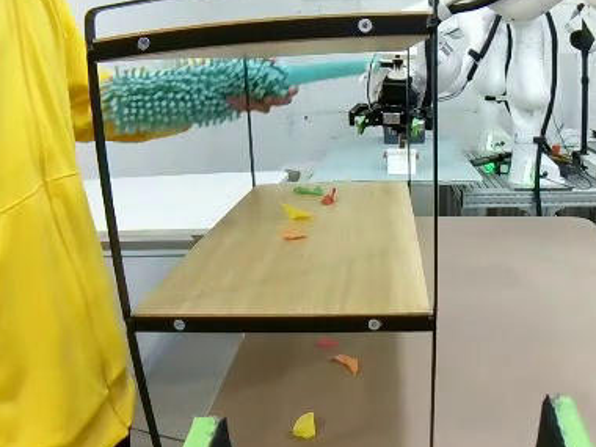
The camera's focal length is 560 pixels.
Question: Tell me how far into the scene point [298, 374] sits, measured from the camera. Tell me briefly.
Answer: Maybe 58cm.

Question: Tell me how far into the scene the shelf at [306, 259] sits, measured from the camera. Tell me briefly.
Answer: Maybe 44cm.

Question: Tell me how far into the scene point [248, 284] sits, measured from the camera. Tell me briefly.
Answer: Maybe 40cm.

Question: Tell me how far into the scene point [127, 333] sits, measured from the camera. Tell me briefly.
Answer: Maybe 37cm.

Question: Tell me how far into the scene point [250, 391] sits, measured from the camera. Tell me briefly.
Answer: Maybe 56cm.

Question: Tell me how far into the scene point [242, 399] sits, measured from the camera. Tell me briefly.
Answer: Maybe 55cm.

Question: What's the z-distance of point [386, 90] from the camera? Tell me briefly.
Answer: Somewhere near 98cm.

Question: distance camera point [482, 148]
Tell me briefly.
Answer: About 265cm from the camera.

